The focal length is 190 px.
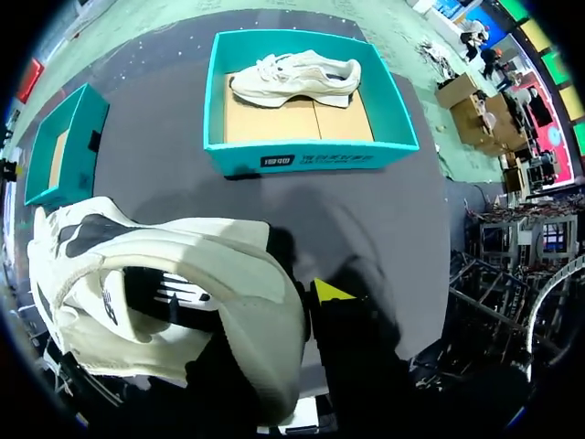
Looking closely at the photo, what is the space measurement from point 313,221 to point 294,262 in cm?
9.1

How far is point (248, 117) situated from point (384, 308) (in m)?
0.562

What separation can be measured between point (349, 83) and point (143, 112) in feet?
1.688

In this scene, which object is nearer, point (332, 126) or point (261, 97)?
point (261, 97)

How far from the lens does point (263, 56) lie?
349 mm

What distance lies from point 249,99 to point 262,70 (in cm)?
7.0

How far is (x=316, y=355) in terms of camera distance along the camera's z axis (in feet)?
1.209

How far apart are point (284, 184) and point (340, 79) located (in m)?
0.295

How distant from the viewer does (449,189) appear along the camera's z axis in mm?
1482

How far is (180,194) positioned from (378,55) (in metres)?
0.550

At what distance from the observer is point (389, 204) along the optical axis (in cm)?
43.7

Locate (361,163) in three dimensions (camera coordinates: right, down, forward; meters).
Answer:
(0.133, -0.097, 0.377)

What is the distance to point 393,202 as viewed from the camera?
44.0cm

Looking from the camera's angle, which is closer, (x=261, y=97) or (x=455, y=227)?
(x=261, y=97)

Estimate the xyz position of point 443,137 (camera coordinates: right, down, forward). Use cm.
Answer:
(159.2, -78.7, 154.6)

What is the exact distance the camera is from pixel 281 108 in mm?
400

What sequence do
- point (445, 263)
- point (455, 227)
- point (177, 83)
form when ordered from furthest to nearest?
1. point (455, 227)
2. point (445, 263)
3. point (177, 83)

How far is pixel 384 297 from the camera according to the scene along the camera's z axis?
414mm

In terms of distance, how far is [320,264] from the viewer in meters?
0.392

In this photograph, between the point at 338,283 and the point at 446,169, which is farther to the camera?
the point at 446,169

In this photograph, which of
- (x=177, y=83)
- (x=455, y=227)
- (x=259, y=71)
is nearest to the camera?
(x=259, y=71)

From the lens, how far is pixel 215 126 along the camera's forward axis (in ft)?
0.928

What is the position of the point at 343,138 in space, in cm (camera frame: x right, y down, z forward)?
(10.8, -16.7, 42.1)
